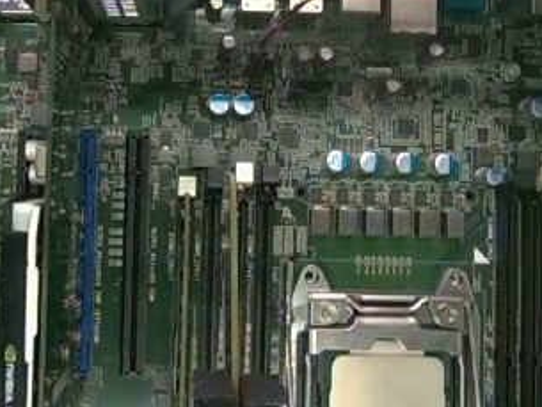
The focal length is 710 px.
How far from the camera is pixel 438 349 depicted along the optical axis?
0.28 m

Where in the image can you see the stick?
(235,287)

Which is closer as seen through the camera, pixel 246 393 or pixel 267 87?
pixel 246 393

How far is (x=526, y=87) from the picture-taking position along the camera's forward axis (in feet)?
0.95

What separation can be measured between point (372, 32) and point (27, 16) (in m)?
0.13

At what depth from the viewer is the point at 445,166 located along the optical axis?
10.93 inches

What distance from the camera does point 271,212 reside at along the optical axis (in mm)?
273

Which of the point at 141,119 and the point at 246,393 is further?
the point at 141,119

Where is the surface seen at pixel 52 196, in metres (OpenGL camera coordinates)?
(-0.063, 0.002, -0.199)

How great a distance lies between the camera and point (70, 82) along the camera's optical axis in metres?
0.21

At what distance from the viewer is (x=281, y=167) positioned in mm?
276

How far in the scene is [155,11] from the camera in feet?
0.81

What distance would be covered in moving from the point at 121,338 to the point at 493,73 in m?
0.18

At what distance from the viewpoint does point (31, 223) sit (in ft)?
0.65

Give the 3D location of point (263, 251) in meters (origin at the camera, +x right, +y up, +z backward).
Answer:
(-0.003, -0.018, -0.275)

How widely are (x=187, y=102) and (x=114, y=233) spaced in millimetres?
58

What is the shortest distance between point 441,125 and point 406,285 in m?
0.06
